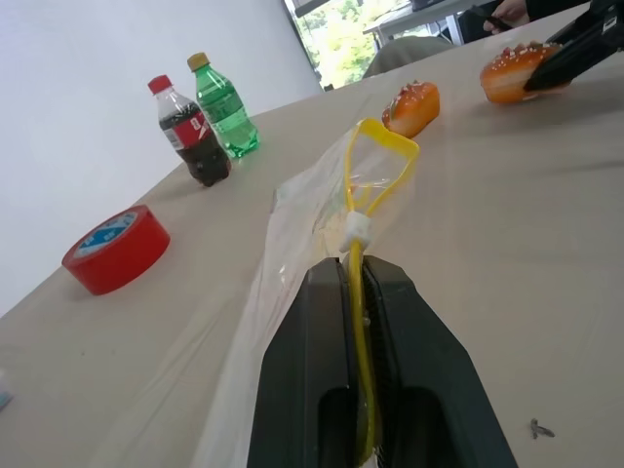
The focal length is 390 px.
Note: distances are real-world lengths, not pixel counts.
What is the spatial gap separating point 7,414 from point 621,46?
0.55m

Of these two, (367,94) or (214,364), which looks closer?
(214,364)

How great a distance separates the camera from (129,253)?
41.5cm

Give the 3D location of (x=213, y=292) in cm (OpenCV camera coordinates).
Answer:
(-8.4, 4.6, 32.2)

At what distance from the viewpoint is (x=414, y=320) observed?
69 millimetres

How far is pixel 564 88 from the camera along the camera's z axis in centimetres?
33.2

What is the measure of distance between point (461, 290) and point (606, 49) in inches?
8.90

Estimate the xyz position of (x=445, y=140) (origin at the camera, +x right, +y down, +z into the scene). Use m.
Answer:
(0.122, -0.089, 0.352)

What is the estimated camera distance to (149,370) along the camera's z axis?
0.27m

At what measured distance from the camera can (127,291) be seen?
404 mm

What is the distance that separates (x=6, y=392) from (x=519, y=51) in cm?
53.0

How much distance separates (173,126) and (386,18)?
1.09m

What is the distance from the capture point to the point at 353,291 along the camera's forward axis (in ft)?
0.28

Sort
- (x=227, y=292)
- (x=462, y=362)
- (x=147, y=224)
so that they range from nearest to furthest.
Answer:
(x=462, y=362) < (x=227, y=292) < (x=147, y=224)

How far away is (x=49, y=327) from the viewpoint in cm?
41.2

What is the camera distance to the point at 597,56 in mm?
283

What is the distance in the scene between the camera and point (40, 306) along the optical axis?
0.47 m

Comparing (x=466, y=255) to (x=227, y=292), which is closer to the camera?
(x=466, y=255)

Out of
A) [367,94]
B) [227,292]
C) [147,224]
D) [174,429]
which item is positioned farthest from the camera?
[367,94]

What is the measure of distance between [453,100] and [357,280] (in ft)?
1.29

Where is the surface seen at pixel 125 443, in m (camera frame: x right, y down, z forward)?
(-0.111, 0.123, 0.225)

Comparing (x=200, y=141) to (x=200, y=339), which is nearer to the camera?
(x=200, y=339)

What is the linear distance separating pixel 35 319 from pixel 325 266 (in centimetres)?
49.5
